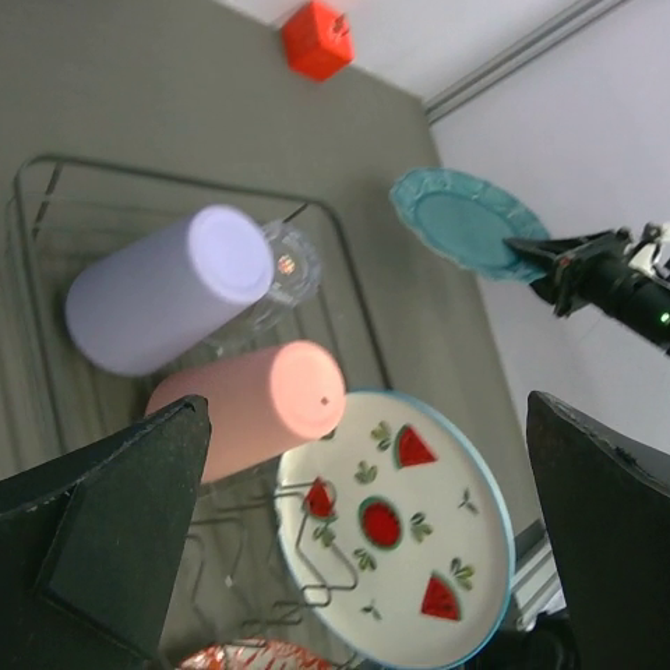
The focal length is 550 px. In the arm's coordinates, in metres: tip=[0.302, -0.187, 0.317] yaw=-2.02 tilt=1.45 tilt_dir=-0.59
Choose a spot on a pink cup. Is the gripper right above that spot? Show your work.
Pink cup: at (275, 398)
Going straight down, the gripper lands at: (13, 532)
Gap right in the image ~ 0.073 m
Gap up in the image ~ 0.066 m
Image right, in the arm's axes = (cos(yaw), sin(yaw)) = (cos(-2.02), sin(-2.02)) = (-0.434, -0.901)
Image up, in the arm's axes = (-sin(yaw), cos(yaw)) = (0.901, -0.434)
Move = gap right * image right + gap up * image up = 0.073 * (-0.434, -0.901) + 0.066 * (0.901, -0.434) = (0.028, -0.094) m
Goal = tip + move = (0.302, -0.187) + (0.028, -0.094) = (0.330, -0.281) m
Length of the move = sqrt(0.028**2 + (-0.094)**2) = 0.098 m
Lined up (within 0.02 m)? 0.098 >= 0.02, so no
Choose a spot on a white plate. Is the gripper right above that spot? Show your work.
White plate: at (399, 496)
Going straight down, the gripper lands at: (13, 532)
Gap right in the image ~ 0.209 m
Gap up in the image ~ 0.038 m
Image right, in the arm's axes = (cos(yaw), sin(yaw)) = (cos(-2.02), sin(-2.02)) = (-0.434, -0.901)
Image up, in the arm's axes = (-sin(yaw), cos(yaw)) = (0.901, -0.434)
Move = gap right * image right + gap up * image up = 0.209 * (-0.434, -0.901) + 0.038 * (0.901, -0.434) = (-0.056, -0.205) m
Goal = tip + move = (0.302, -0.187) + (-0.056, -0.205) = (0.246, -0.392) m
Length of the move = sqrt((-0.056)**2 + (-0.205)**2) = 0.213 m
Lined up (within 0.02 m)? 0.213 >= 0.02, so no
